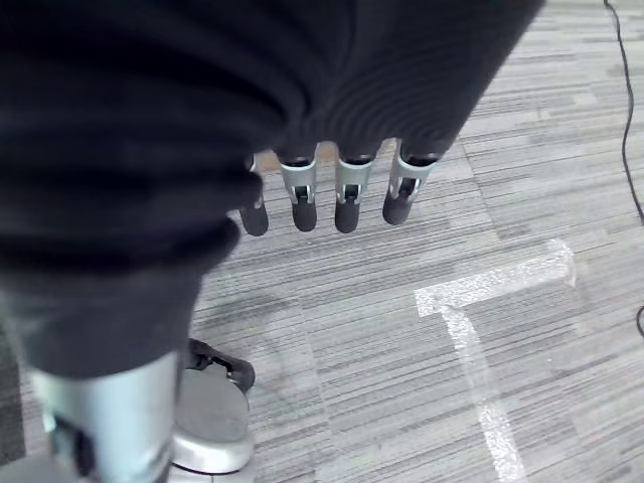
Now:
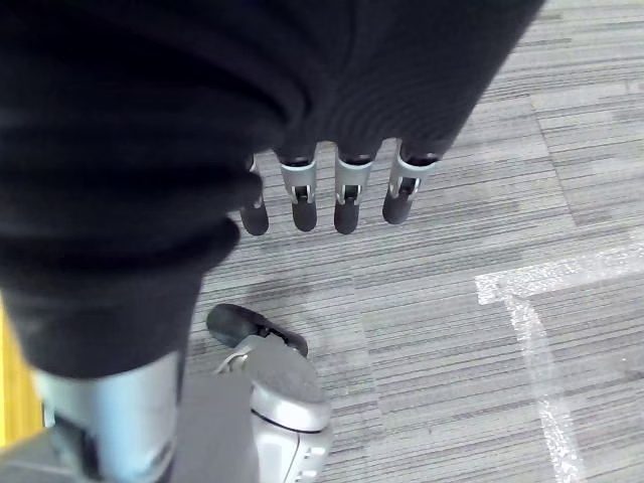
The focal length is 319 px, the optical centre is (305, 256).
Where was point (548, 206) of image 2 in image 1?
[475, 223]
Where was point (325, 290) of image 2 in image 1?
[271, 312]
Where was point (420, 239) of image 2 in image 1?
[362, 258]
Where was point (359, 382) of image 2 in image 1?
[309, 404]
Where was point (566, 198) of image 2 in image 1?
[490, 215]
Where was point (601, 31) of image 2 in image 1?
[515, 63]
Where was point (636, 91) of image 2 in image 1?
[547, 117]
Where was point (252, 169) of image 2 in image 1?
on the gripper
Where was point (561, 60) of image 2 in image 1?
hidden
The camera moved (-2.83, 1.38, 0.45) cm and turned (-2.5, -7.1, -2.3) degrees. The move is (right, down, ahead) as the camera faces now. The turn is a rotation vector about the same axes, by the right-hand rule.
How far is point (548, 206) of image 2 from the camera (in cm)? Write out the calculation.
Match in image 1: (475, 223)
Lens distortion: small
Without the rotation = (475, 223) rotated by (2.5, 7.1, 2.3) degrees = (532, 214)
Disparity in x = 532 - 548 = -16 px
Pixels from centre = 532 - 305 = 227 px
Depth = (focal length * move right - pixels from centre * move ahead) / disparity = (319 * (-2.83) - 227 * 0.45) / (-16) = (-902.77 - 102.15) / (-16) = -1004.92 / (-16) = 62.8 cm
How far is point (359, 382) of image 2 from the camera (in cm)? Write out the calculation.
Match in image 1: (309, 404)
Lens distortion: small
Without the rotation = (309, 404) rotated by (2.5, 7.1, 2.3) degrees = (343, 389)
Disparity in x = 343 - 359 = -16 px
Pixels from centre = 343 - 305 = 38 px
Depth = (focal length * move right - pixels from centre * move ahead) / disparity = (319 * (-2.83) - 38 * 0.45) / (-16) = (-902.77 - 17.1) / (-16) = -919.87 / (-16) = 57.5 cm
